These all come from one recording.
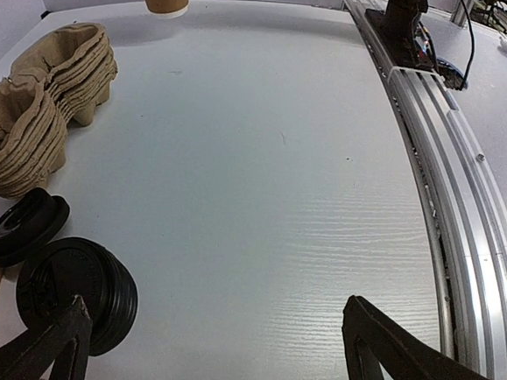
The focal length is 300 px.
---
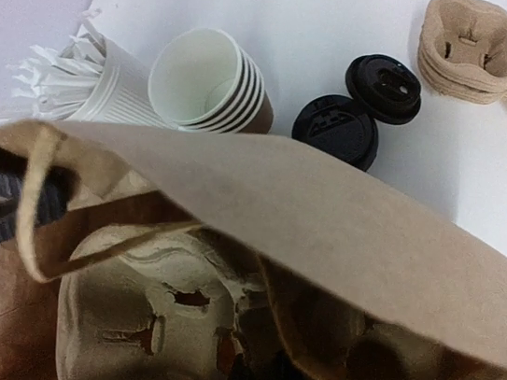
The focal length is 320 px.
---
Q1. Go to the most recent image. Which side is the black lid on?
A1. right

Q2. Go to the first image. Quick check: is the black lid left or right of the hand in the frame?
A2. left

